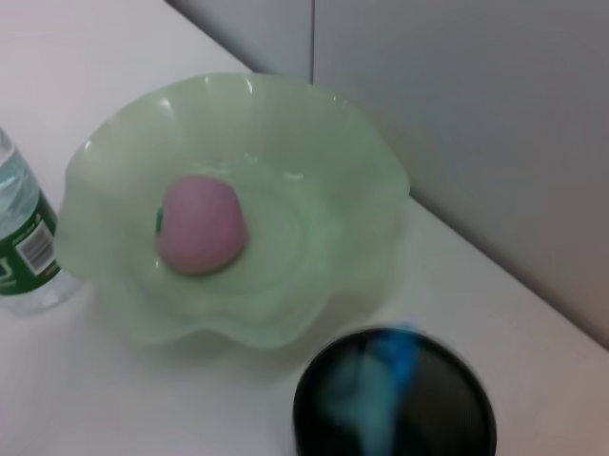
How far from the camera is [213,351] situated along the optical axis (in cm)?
36.2

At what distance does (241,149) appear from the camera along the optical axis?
43.6 cm

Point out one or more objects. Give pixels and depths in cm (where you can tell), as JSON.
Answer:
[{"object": "blue scissors", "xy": [390, 367], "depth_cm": 26.5}, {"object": "black mesh pen holder", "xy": [394, 400]}, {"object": "peach", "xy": [200, 225], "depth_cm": 35.7}]

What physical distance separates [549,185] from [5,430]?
34.1 cm

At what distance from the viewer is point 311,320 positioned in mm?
316

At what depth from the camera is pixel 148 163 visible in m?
0.409

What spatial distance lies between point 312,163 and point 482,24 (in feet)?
0.530

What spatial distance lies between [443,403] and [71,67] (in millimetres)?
430

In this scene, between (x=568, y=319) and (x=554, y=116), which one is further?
(x=568, y=319)

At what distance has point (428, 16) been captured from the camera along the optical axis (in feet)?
1.086

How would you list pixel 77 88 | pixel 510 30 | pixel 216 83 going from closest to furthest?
1. pixel 510 30
2. pixel 216 83
3. pixel 77 88

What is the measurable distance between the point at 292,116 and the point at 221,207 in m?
0.099

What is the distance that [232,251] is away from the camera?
0.375 m

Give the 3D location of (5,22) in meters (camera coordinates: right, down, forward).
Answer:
(-0.288, -0.196, 0.547)

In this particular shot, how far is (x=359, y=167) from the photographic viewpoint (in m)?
0.400

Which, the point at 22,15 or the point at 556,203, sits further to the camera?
the point at 22,15

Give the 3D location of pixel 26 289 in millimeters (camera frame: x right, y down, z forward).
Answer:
(-169, 36, 346)

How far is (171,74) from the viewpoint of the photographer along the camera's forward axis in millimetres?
507
